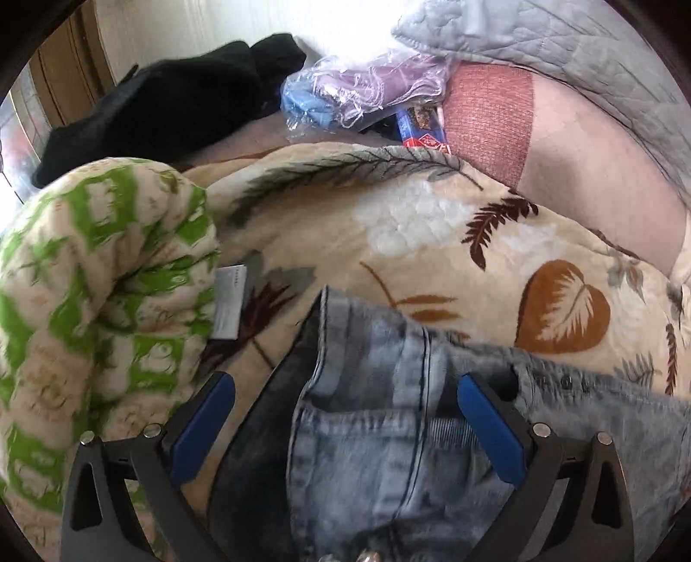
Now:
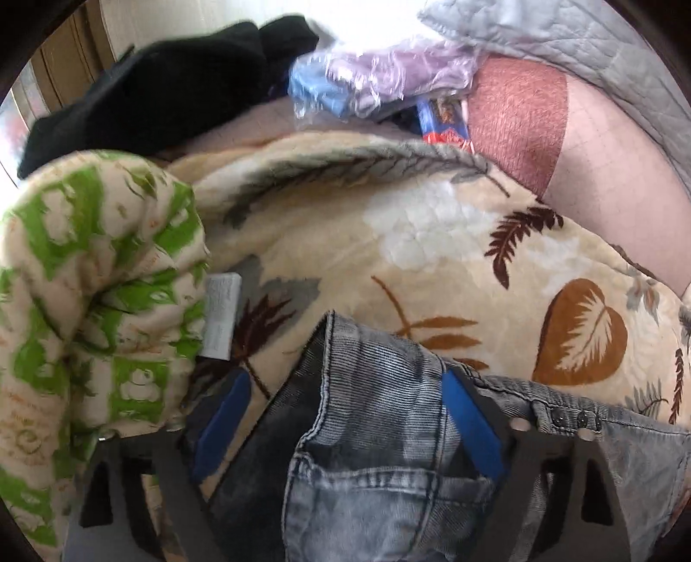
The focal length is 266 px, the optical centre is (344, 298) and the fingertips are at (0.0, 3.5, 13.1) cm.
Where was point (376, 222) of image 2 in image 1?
[362, 218]
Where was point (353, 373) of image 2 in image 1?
[345, 332]
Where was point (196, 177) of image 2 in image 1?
[205, 184]
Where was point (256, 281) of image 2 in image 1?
[259, 272]
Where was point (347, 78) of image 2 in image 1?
[332, 94]
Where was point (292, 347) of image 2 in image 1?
[293, 322]
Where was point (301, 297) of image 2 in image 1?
[299, 283]
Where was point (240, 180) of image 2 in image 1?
[243, 186]
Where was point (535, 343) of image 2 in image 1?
[515, 316]
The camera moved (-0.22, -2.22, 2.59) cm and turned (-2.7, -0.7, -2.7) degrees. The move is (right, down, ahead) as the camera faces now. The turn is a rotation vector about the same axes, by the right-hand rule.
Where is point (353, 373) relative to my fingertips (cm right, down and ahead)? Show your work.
In image 1: (345, 332)
Lens distortion: small
Corrected for the turn = (345, 332) rotated by (2.7, 0.7, 2.7) degrees = (347, 319)
Shift in y = 319 - 373 = -54 px
Pixels from centre = 319 - 298 = 21 px
Depth = (focal length * move down - pixels from centre * move ahead) / shift = (266 * (-2.22) - 21 * 2.59) / (-54) = (-590.52 - 54.39) / (-54) = -644.91 / (-54) = 11.9 cm
Right of the camera = (x - centre x) * depth / focal length = (353 - 344) * 11.9 / 266 = 0.4 cm
Down from the camera = (y - centre y) * depth / focal length = (373 - 298) * 11.9 / 266 = 3.4 cm
Offset = (right, down, depth) - fingertips = (0.4, 3.4, 11.9) - (0.0, 3.5, 13.1) = (0.4, -0.1, -1.2) cm
Between the fingers? yes
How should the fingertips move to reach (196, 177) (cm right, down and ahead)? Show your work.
In image 1: (205, 184)
Lens distortion: too large to triangulate
Depth: about 15.8 cm
Right of the camera: about -10.8 cm
Down from the camera: about -8.8 cm
Offset = (right, down, depth) - fingertips = (-10.8, -8.8, 15.8) - (0.0, 3.5, 13.1) = (-10.8, -12.3, 2.7) cm
Between the fingers? no
